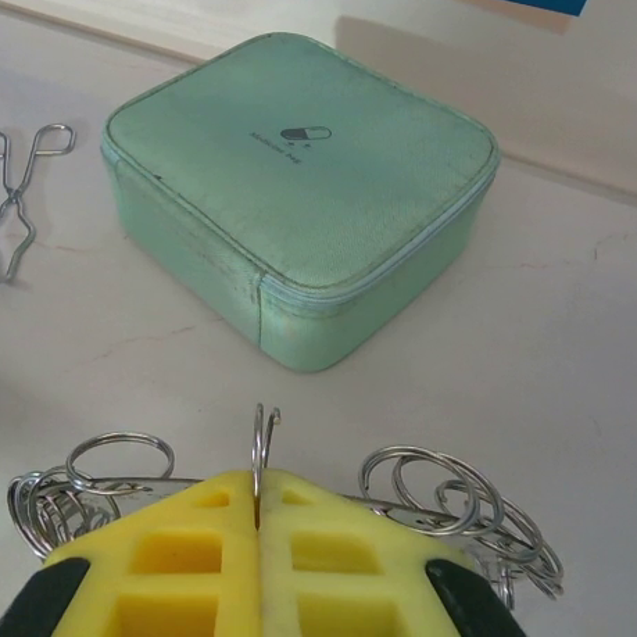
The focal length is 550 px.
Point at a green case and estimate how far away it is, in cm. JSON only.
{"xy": [303, 189], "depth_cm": 37.6}
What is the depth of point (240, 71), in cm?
46.1
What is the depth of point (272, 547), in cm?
6.6
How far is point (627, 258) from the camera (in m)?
0.458
